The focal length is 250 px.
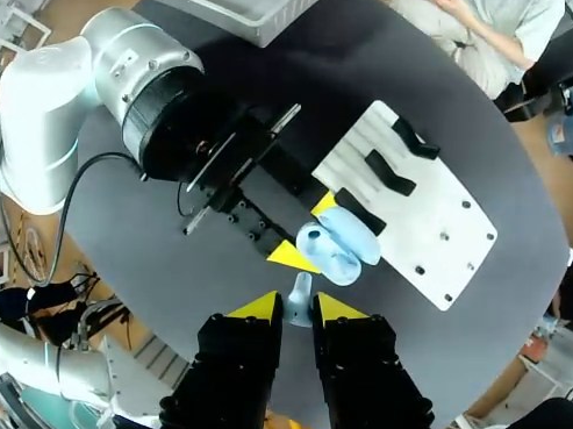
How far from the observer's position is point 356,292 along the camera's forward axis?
315mm

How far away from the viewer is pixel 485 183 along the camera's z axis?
0.298 m

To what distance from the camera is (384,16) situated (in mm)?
283

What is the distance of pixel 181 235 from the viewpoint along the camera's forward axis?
318 mm

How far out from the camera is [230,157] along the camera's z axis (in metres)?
0.169

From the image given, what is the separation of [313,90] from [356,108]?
0.063 metres

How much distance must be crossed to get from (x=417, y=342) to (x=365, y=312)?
0.123 meters

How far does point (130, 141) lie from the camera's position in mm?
113

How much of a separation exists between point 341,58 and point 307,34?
0.214 ft

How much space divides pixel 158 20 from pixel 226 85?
0.722 feet

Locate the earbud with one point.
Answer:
(299,292)

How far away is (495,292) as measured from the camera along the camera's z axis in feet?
1.019

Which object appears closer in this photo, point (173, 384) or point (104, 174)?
point (104, 174)

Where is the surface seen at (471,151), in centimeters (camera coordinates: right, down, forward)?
(28.6, -9.7, 29.6)

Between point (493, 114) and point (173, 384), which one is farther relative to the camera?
point (173, 384)

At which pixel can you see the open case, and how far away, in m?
[337, 243], 0.155 m

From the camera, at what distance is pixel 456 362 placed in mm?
324

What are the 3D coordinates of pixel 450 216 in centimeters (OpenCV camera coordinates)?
(23.4, 0.5, 29.8)

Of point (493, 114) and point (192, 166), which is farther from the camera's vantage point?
point (493, 114)
